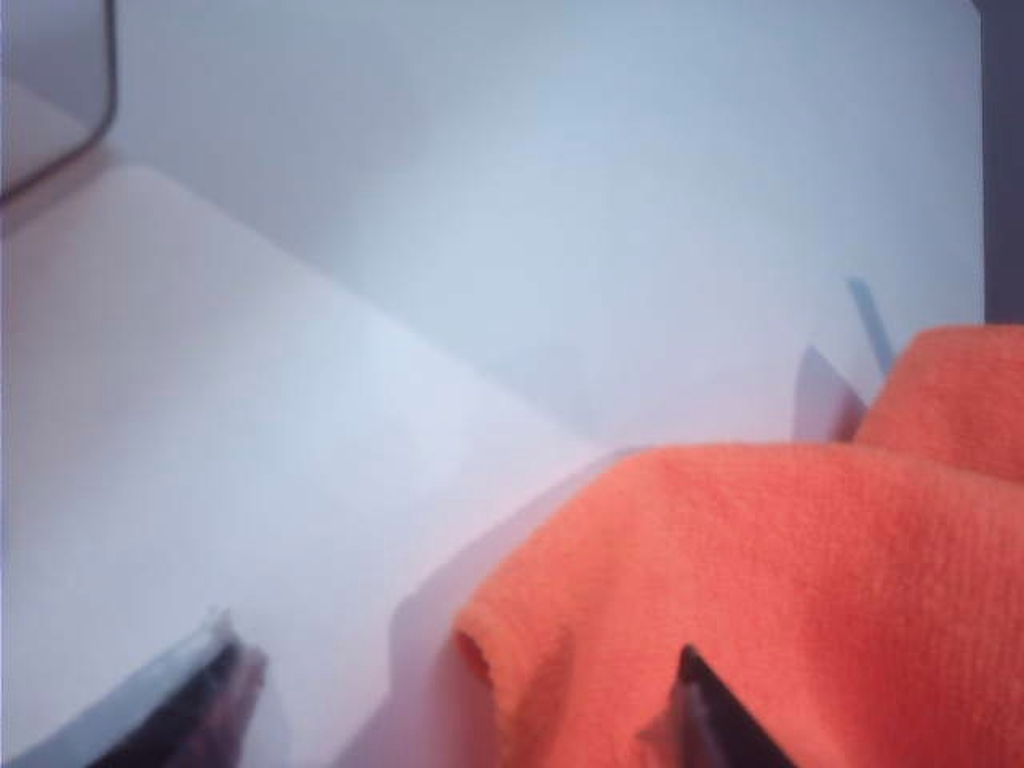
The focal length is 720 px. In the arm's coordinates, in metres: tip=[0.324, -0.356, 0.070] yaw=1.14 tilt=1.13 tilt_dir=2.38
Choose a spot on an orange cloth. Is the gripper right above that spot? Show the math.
Orange cloth: pixel (844, 580)
Spot straight below the gripper: (353, 697)
Offset right in the image ≈ 0.095 m
Offset up in the image ≈ 0.030 m
Image right, in the arm's axes = (cos(yaw), sin(yaw)) = (cos(1.14), sin(1.14)) = (0.418, 0.909)
Image up, in the arm's axes = (-sin(yaw), cos(yaw)) = (-0.909, 0.418)
Move = offset right * image right + offset up * image up = 0.095 * (0.418, 0.909) + 0.030 * (-0.909, 0.418) = (0.012, 0.099) m
New position = tip + move = (0.324, -0.356) + (0.012, 0.099) = (0.336, -0.257) m
Distance to move = sqrt(0.012^2 + 0.099^2) = 0.100 m
Lined up (within 0.02 m)? 0.100 >= 0.02, so no
